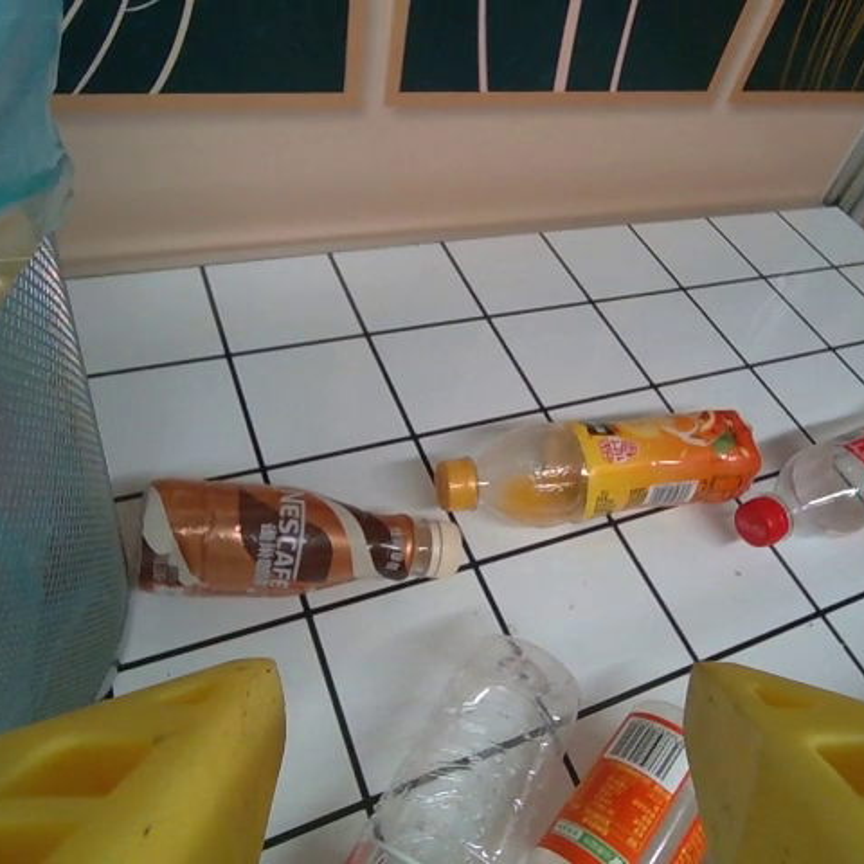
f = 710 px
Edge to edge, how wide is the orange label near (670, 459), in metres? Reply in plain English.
The width of the orange label near (670, 459) is 0.055 m.
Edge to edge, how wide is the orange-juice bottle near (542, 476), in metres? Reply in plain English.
The width of the orange-juice bottle near (542, 476) is 0.055 m.
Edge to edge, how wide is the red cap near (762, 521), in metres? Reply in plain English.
The width of the red cap near (762, 521) is 0.031 m.
